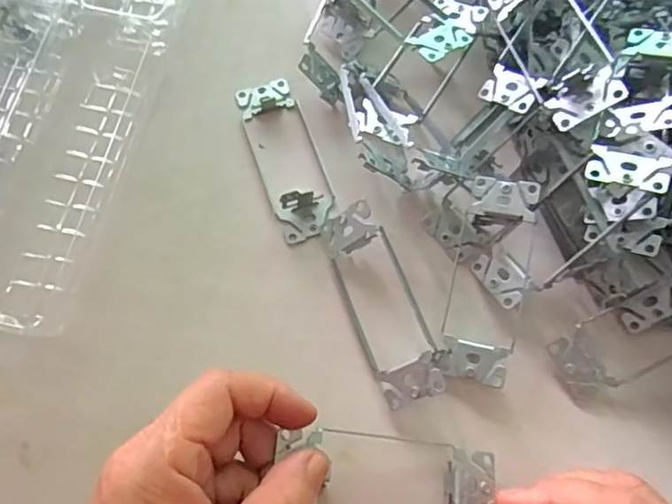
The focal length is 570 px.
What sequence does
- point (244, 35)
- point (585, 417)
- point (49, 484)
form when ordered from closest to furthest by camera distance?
point (49, 484), point (585, 417), point (244, 35)

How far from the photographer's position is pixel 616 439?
29.7 centimetres

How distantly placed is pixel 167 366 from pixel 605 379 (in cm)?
22.3

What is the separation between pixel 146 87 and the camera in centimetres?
32.1

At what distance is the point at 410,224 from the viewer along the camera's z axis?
332 millimetres

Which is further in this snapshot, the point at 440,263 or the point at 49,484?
the point at 440,263

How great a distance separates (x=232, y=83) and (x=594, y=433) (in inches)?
10.96

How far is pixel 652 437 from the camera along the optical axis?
29.8 cm

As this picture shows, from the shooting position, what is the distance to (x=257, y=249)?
0.318 metres

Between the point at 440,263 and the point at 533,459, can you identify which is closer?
the point at 533,459

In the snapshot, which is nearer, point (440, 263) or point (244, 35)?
point (440, 263)

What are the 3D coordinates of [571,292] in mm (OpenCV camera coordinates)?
(127, 22, 324)

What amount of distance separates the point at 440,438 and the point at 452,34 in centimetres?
21.9

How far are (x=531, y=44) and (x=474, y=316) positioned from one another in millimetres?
158

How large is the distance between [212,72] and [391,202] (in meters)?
0.135

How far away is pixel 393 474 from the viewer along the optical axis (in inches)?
11.24

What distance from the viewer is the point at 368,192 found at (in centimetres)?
33.6

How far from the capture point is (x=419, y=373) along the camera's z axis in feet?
0.935

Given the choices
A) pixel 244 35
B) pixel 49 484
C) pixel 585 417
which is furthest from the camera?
pixel 244 35

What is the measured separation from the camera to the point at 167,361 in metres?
0.291

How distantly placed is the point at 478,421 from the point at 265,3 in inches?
11.22

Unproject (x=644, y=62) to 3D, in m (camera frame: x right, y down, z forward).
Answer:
(0.159, -0.099, 0.313)

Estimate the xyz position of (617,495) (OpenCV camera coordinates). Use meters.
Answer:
(0.106, 0.093, 0.228)
